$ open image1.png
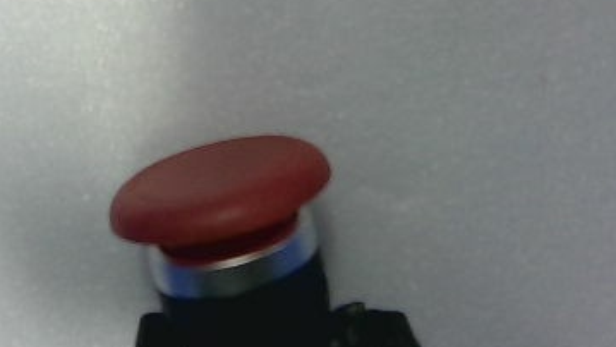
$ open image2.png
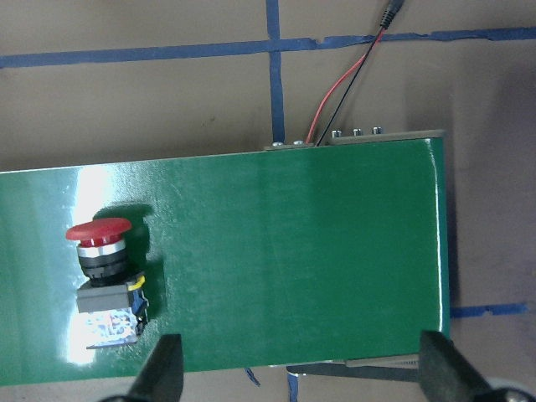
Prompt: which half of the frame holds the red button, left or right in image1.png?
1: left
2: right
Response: 1

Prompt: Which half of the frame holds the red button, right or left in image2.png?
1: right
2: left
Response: 2

